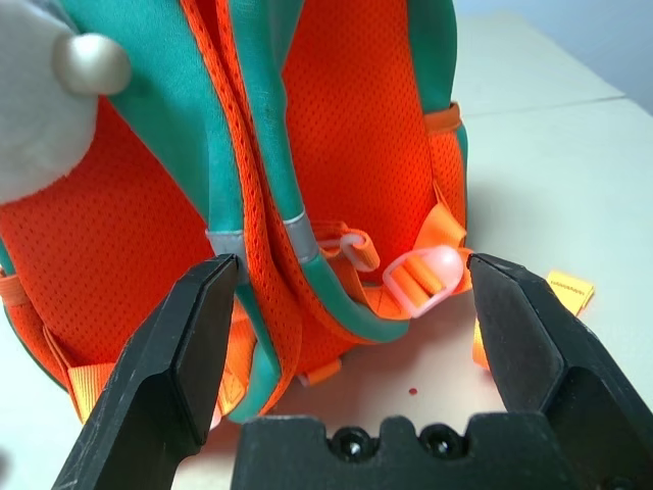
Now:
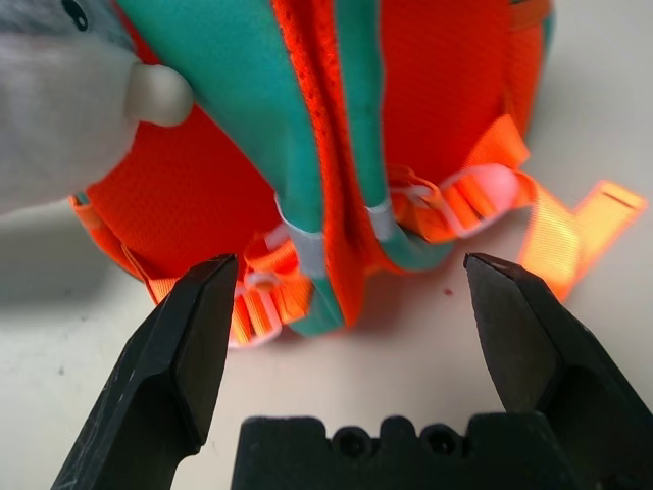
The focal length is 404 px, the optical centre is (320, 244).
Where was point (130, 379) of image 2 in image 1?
on the gripper
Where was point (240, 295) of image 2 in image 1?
hidden
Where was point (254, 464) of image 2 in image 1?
on the gripper
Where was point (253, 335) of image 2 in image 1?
hidden
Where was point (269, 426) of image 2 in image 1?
on the gripper
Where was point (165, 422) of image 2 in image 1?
on the gripper
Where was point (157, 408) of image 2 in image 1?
on the gripper
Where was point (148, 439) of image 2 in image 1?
on the gripper
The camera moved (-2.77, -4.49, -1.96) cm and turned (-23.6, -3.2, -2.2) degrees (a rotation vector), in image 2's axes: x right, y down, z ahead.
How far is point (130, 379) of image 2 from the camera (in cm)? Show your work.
In image 1: it moves with the camera, so can't triangulate
Estimated depth: about 7.6 cm
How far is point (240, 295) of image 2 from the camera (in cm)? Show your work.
In image 1: hidden, so can't triangulate
Estimated depth: about 20.8 cm
